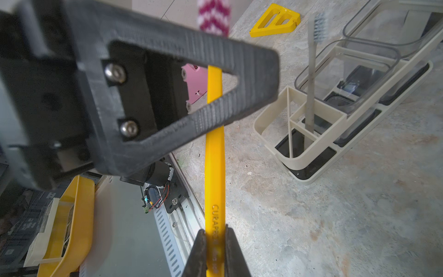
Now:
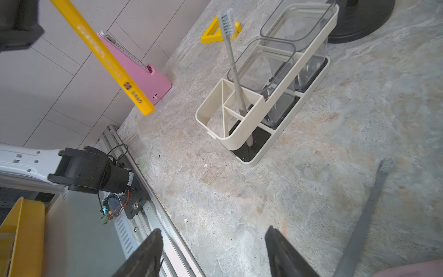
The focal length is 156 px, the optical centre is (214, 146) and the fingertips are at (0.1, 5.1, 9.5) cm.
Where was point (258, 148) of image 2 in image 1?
[317, 166]
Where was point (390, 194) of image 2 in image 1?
out of view
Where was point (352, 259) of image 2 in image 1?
out of view
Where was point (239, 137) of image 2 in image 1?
[306, 158]
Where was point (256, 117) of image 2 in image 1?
[332, 137]
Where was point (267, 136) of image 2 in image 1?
[330, 154]
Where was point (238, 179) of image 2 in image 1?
[288, 196]
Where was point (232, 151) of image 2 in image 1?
[290, 169]
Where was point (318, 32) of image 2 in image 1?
[433, 35]
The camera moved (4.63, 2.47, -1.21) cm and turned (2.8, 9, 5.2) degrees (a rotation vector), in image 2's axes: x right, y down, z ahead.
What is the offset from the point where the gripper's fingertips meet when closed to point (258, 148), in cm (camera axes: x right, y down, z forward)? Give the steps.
Same point in image 1: (317, 166)
Lens distortion: small
With the camera's turn undone = (317, 166) rotated by (-2.8, -9, -5.2) degrees = (287, 164)
Disparity in x = 287 − 258 = 29 px
Pixels from centre = 287 − 214 = 73 px
Depth = (focal length × move right − pixels from centre × move ahead) / disparity = (156 × 4.63 − 73 × (-1.21)) / 29 = (722.28 − (-88.33)) / 29 = 810.61 / 29 = 28.0 cm
Right of the camera = (x − centre x) × depth / focal length = (258 − 214) × 28.0 / 156 = 7.9 cm
Down from the camera = (y − centre y) × depth / focal length = (148 − 146) × 28.0 / 156 = 0.4 cm
Offset = (right, down, depth) − fingertips = (7.9, 0.4, 28.0) − (0.1, 5.1, 9.5) = (7.8, -4.7, 18.5) cm
Is that point where the fingertips would close? no
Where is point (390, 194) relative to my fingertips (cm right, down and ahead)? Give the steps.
Same point in image 1: out of view, so can't triangulate
Estimated depth ≈ 19.2 cm
Right of the camera ≈ 21.9 cm
Down from the camera ≈ 5.4 cm
Offset = (right, down, depth) − fingertips = (21.9, 5.4, 19.2) − (0.1, 5.1, 9.5) = (21.8, 0.3, 9.7) cm
Is that point where the fingertips would close? no
